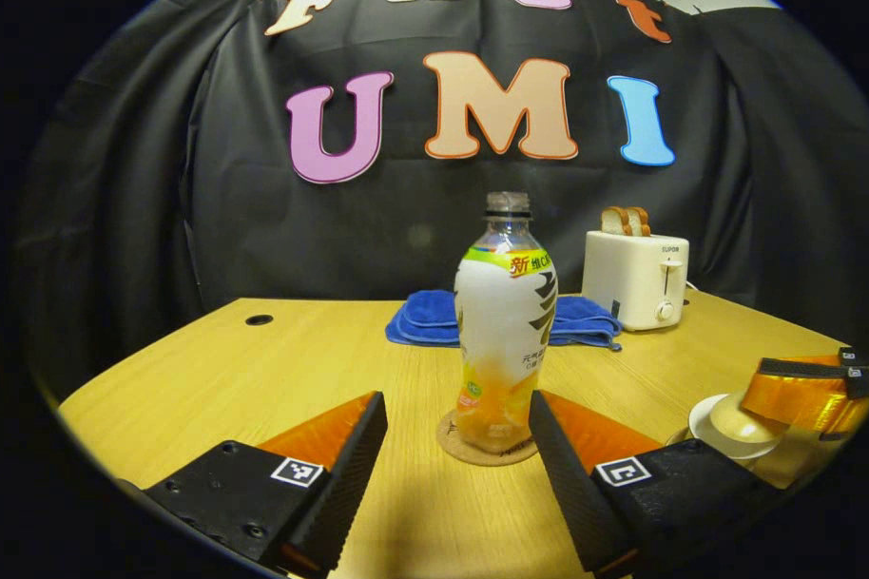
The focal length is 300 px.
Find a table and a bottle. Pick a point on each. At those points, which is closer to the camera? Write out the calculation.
Table: at (251, 373), depth ≈ 28.3 cm
Bottle: at (504, 325), depth ≈ 14.8 cm
Comparison: 14.8 < 28.3
Closer: bottle
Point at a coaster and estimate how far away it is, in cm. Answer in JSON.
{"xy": [475, 456], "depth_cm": 17.8}
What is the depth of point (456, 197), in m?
0.640
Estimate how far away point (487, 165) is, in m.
0.623
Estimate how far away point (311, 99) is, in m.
0.580
